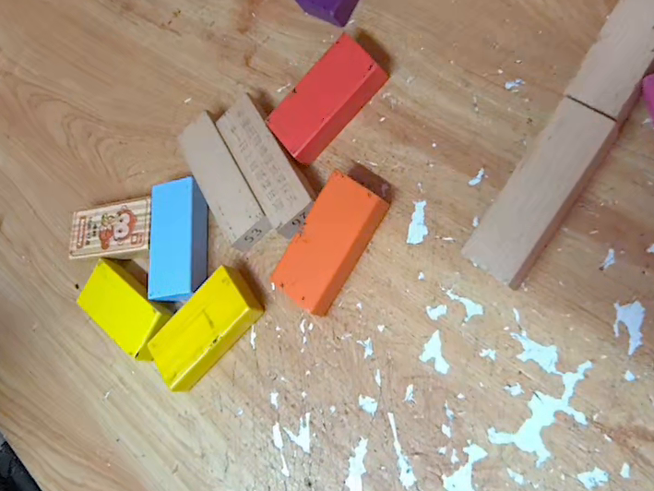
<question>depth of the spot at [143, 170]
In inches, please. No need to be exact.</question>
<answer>15 in.</answer>
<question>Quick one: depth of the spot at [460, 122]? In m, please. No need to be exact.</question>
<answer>0.29 m.</answer>
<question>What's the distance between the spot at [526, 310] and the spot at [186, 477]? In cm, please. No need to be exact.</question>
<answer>18 cm.</answer>
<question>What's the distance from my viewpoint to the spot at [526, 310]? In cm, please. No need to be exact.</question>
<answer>26 cm.</answer>
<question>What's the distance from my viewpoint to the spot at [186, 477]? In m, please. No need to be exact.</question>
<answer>0.32 m.</answer>
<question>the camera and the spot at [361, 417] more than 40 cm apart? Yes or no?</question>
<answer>No.</answer>
